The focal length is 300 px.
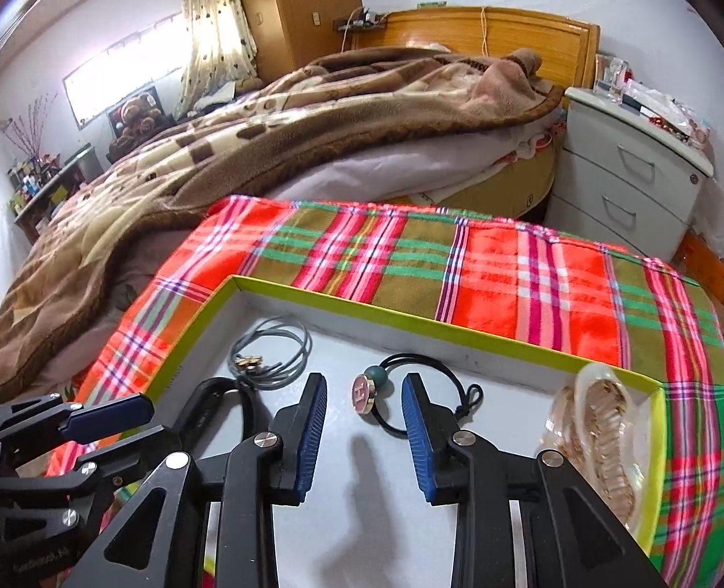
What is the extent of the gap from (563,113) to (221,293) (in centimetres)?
82.7

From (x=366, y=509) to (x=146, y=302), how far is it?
9.89 inches

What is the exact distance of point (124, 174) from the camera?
82.4cm

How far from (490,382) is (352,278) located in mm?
115

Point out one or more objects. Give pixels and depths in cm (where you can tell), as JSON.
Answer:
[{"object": "curtained window", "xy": [121, 87]}, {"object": "tray", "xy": [319, 338], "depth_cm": 17.9}, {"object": "hair clip", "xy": [601, 447]}]

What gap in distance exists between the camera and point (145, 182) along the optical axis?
0.58 metres

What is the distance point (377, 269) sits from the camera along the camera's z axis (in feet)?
0.69

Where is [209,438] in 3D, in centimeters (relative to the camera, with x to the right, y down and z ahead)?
(-9.0, 8.4, 14.4)

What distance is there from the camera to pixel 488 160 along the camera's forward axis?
0.49 meters

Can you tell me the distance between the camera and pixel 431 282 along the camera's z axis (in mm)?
194

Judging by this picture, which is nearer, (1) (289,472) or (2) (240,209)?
(1) (289,472)

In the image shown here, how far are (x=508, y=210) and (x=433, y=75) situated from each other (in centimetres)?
49.4

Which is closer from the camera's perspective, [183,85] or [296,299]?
[296,299]

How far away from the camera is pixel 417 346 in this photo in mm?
156

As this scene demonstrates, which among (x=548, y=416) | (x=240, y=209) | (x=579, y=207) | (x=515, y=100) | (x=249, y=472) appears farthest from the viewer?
(x=579, y=207)

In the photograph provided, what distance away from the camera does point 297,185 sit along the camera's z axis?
400 mm

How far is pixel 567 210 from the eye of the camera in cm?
63.4

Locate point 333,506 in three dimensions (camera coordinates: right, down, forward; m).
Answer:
(-0.014, 0.101, 0.115)
